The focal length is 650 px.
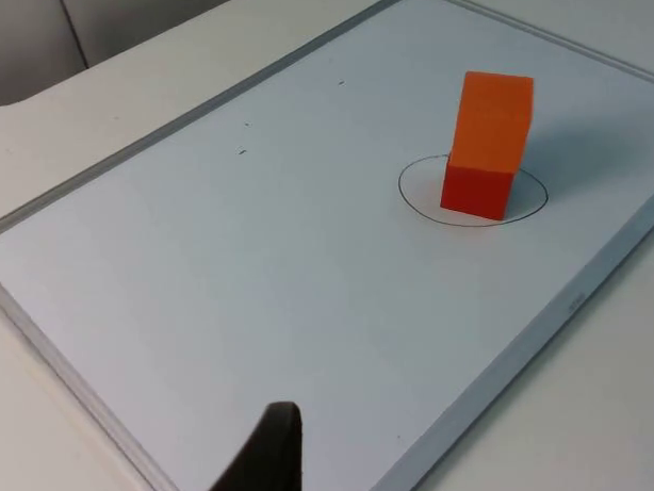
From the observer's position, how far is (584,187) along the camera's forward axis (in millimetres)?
548

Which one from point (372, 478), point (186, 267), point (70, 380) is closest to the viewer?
point (372, 478)

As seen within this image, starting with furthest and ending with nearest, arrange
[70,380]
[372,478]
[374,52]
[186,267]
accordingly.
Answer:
[374,52] > [186,267] > [70,380] > [372,478]

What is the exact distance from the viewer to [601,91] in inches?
25.19

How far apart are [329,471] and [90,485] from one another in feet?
0.48

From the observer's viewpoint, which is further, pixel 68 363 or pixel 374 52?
pixel 374 52

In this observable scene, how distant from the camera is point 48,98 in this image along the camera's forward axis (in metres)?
0.70

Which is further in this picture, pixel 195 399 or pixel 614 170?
pixel 614 170

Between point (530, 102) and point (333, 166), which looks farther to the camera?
point (333, 166)

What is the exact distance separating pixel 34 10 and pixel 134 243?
35.6cm

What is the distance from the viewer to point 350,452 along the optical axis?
1.317ft

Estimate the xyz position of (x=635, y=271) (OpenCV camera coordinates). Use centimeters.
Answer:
(23.1, 1.9, 49.1)

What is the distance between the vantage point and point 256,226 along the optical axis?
0.54m

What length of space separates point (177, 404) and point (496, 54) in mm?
487

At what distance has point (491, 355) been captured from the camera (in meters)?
0.44

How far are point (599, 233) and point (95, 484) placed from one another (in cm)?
40.2

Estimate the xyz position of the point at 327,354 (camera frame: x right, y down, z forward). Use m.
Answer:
(0.000, 0.075, 0.449)

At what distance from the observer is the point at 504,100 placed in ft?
1.55

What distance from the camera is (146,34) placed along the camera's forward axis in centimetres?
83.0

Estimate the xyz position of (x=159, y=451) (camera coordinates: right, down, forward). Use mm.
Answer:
(-105, 129, 410)

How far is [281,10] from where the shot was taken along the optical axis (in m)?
0.80

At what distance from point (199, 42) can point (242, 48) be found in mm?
54

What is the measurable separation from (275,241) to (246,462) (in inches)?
17.23
